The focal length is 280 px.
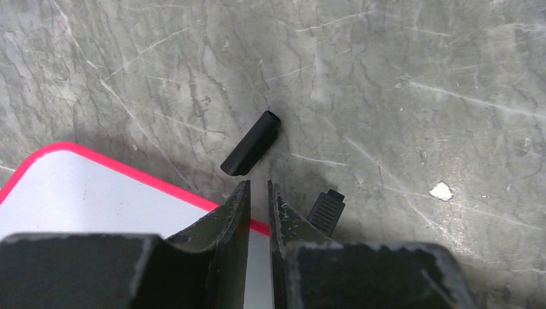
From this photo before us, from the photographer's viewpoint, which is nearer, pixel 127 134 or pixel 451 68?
pixel 451 68

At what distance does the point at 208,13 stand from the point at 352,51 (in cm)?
8.0

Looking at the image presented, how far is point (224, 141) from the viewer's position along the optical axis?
16.4 centimetres

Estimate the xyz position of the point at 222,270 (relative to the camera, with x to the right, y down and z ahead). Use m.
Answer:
(-0.013, 0.031, 0.075)

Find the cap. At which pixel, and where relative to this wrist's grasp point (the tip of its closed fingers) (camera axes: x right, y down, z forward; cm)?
[251,143], offset (-0.5, -2.4, 0.0)

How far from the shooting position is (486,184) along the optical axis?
13.7cm

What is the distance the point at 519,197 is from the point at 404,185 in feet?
0.173

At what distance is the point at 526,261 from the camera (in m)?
0.140

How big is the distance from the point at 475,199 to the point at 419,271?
138 mm

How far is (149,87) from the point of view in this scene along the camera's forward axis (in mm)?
168

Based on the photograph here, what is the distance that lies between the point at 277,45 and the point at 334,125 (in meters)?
0.052

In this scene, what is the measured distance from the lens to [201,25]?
15.3 cm

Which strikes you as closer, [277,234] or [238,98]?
[277,234]

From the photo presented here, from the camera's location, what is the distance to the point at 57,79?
0.597ft

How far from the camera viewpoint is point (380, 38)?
0.134m

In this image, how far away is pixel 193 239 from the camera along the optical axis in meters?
0.075

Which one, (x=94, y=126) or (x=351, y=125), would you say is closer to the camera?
(x=351, y=125)

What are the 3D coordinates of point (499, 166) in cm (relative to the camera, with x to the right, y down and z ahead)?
(11.1, 0.5, 13.4)
